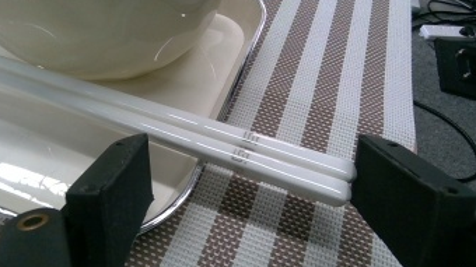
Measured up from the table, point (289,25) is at 0.0 in.
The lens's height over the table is 4.3 in.
